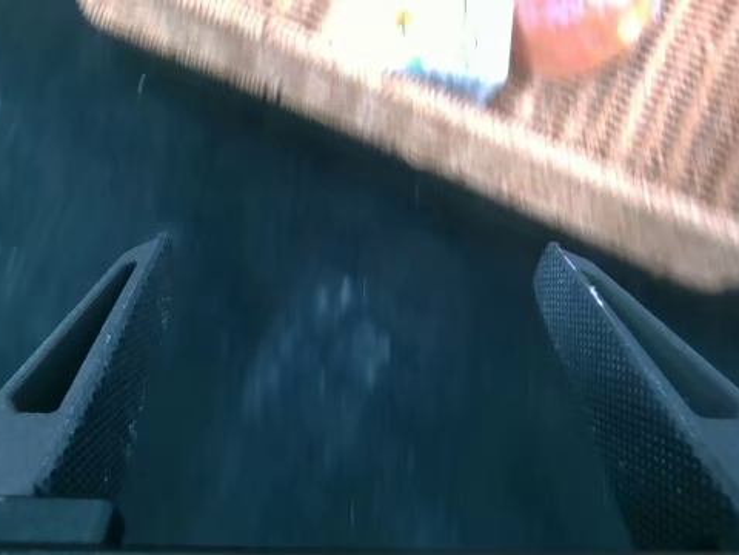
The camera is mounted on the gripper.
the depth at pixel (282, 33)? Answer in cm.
20 cm.
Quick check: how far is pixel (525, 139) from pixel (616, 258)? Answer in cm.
11 cm.
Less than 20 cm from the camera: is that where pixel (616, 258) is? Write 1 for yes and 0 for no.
0
